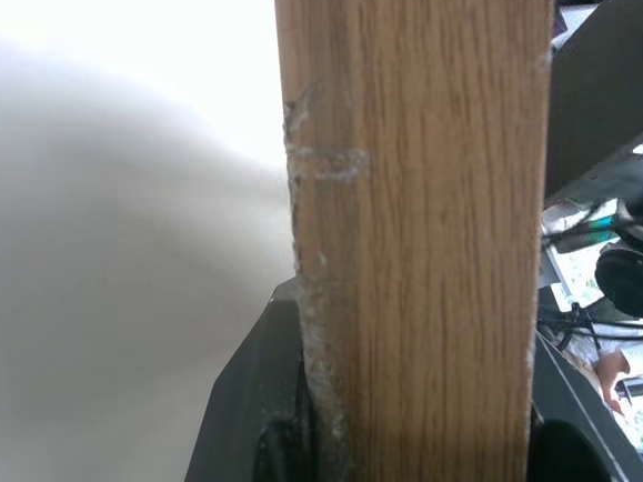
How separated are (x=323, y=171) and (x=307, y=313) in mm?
19

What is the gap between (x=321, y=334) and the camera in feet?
0.190

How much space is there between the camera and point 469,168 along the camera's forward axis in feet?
0.184

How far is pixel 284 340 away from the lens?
0.228ft

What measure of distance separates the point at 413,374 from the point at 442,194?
0.024 m

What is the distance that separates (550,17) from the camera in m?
0.055

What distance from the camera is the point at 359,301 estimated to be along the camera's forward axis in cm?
5.7

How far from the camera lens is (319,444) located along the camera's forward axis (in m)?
0.061

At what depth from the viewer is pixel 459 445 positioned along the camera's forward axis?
0.058 metres

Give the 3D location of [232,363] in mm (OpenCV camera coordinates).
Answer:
(-14, 19, 68)

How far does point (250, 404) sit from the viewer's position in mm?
60

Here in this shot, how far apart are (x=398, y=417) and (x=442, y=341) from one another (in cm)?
1.2

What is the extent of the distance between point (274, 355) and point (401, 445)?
0.074 ft

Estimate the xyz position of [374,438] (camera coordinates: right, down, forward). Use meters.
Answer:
(0.007, 0.027, 0.058)

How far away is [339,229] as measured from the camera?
57 mm

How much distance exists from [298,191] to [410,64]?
0.022 metres

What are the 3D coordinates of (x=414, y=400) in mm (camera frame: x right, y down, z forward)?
(12, 21, 57)

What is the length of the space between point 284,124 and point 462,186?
25mm
